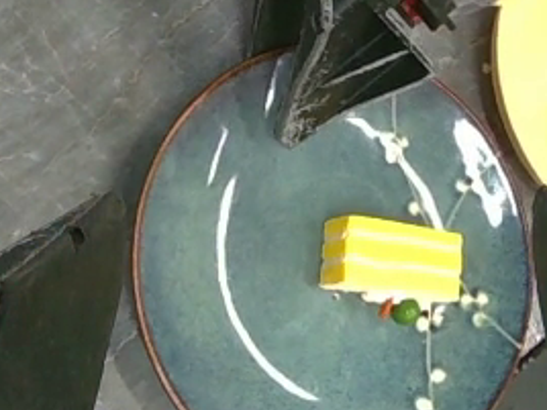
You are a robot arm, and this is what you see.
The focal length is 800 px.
What's the depth to point x=456, y=247? Measure in m. Number only.
0.397

What's the depth to the plate at x=243, y=327? Measure in m. Number only.
0.378

What's the depth to the cake at x=390, y=253? Measure in m. Number only.
0.382

What's the depth to point x=215, y=286? Measure in m. Number only.
0.374

What's the depth to point x=433, y=119? Measure in m. Number only.
0.423

What's the depth to point x=7, y=49? Measure in m. Number only.
0.364

Would you say point x=343, y=396 sits under 0.78 metres away from the camera? True or false?
true

